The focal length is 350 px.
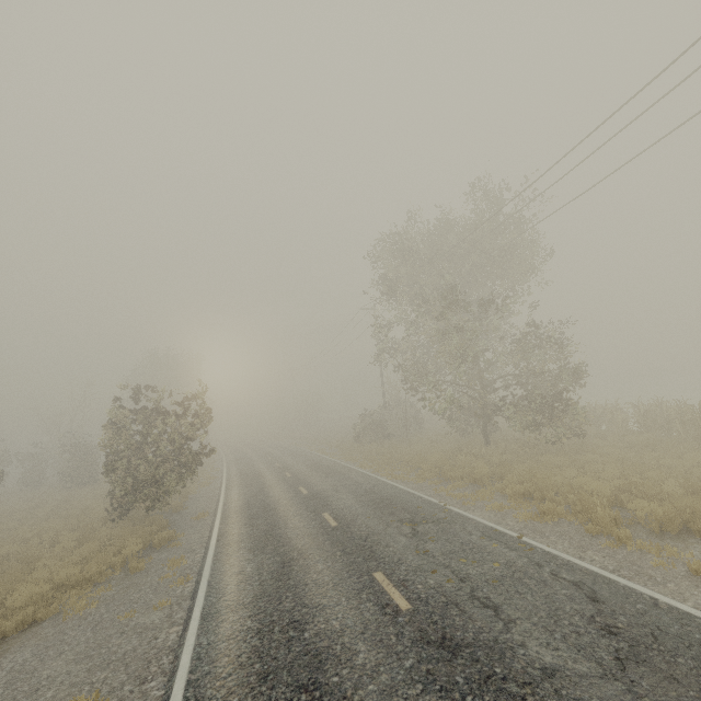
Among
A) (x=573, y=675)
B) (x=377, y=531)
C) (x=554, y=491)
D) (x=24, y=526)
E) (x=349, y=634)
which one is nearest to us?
(x=573, y=675)

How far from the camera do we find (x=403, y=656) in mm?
4934

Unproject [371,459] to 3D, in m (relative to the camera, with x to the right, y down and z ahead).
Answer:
(1.35, 6.91, 22.22)

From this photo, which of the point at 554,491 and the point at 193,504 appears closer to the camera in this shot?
the point at 554,491

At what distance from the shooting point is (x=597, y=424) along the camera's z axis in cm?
2147

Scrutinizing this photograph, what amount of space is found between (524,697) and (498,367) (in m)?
21.9

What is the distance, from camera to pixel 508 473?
45.4ft

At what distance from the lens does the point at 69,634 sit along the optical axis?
7379mm

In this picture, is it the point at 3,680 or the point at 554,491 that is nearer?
the point at 3,680

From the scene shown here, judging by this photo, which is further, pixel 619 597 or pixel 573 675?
pixel 619 597

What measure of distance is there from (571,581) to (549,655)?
213cm

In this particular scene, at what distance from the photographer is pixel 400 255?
19953mm

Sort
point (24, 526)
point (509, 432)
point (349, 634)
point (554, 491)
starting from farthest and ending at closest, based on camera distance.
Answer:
point (509, 432) → point (24, 526) → point (554, 491) → point (349, 634)

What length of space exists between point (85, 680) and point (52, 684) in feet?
2.04

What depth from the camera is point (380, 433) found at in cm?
3228

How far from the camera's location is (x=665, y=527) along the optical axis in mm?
7758

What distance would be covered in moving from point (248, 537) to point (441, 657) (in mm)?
7871

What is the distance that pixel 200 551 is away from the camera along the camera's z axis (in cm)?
1096

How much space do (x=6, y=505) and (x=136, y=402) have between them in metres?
21.4

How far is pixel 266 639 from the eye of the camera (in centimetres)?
586
